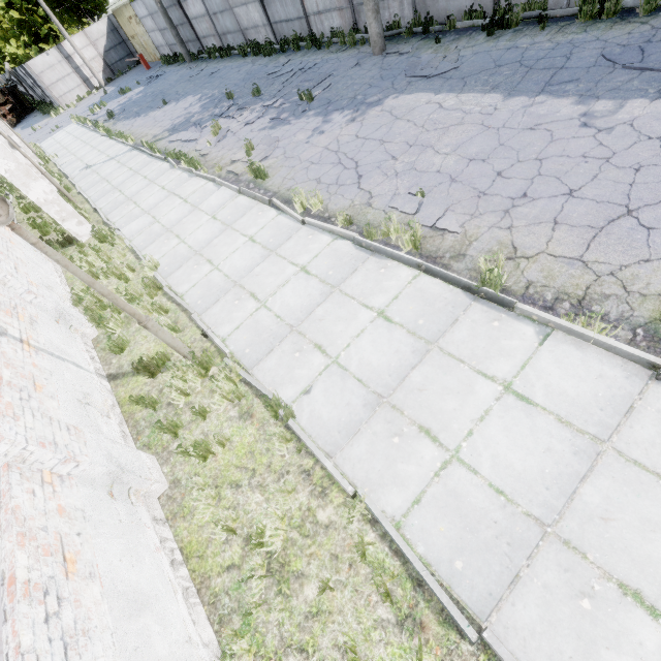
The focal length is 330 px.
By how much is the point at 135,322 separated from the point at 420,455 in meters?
6.37

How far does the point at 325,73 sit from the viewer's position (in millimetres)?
12289

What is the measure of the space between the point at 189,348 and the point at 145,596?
3284 millimetres

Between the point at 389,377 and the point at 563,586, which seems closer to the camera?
the point at 563,586

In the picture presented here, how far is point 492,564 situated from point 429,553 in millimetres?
548

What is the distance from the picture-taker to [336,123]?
9516 millimetres

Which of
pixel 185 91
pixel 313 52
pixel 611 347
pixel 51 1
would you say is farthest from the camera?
pixel 51 1

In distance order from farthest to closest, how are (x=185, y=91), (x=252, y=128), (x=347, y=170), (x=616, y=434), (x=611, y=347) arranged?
(x=185, y=91) → (x=252, y=128) → (x=347, y=170) → (x=611, y=347) → (x=616, y=434)

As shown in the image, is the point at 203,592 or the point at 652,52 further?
the point at 652,52

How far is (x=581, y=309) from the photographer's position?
160 inches

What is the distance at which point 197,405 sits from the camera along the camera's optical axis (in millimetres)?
5188

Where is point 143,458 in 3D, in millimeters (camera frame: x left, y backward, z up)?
(2597, -4578, -1767)

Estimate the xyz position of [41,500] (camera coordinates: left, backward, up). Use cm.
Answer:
(262, -300, -154)

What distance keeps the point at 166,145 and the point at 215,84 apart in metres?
6.19

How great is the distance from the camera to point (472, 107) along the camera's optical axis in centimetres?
756

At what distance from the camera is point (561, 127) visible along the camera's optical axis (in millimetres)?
6145

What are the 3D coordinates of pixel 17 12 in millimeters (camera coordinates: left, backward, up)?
(26749, -28203, 27101)

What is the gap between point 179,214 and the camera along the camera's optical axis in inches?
374

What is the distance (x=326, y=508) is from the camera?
12.2ft

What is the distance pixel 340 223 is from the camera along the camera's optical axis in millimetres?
6578

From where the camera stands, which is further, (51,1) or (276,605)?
(51,1)

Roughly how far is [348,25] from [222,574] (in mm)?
18517

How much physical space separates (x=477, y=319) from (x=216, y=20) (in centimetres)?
2537
